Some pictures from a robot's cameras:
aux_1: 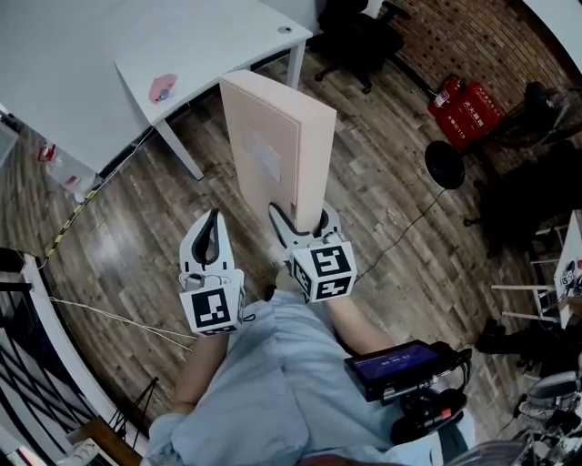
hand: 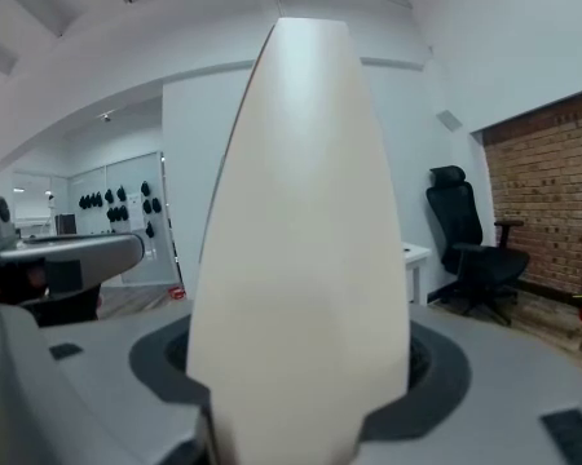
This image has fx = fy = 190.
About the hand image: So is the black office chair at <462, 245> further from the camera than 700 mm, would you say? Yes
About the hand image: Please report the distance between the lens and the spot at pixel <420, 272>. ~868 mm
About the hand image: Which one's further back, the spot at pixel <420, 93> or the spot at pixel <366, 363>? The spot at pixel <420, 93>
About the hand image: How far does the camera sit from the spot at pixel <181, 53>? ~998 mm
